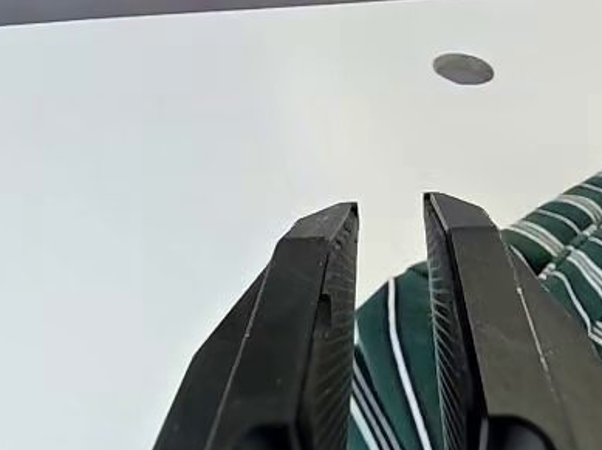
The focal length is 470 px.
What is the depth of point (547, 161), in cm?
33.1
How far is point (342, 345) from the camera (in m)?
0.073
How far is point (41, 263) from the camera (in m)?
0.229
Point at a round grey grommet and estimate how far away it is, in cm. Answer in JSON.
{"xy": [461, 68], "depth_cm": 41.0}
